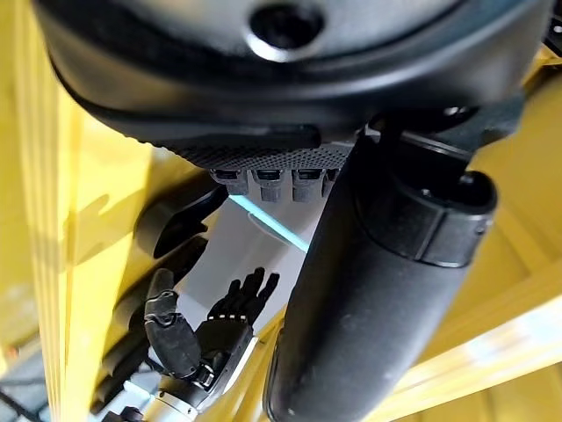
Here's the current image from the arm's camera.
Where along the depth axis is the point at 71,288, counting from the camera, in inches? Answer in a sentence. The point at 71,288 sits 14.2in from the camera.
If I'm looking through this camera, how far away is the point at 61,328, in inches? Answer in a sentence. Seen from the camera, the point at 61,328 lies at a depth of 16.2in.
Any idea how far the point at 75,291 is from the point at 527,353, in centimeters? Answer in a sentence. The distance of the point at 75,291 from the point at 527,353 is about 50.6cm.
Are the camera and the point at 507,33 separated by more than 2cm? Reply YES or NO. YES
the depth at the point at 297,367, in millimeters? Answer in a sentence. The point at 297,367 is at a depth of 81mm.
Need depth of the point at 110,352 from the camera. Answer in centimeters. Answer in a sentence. The distance between the lens and the point at 110,352 is 64.8cm.
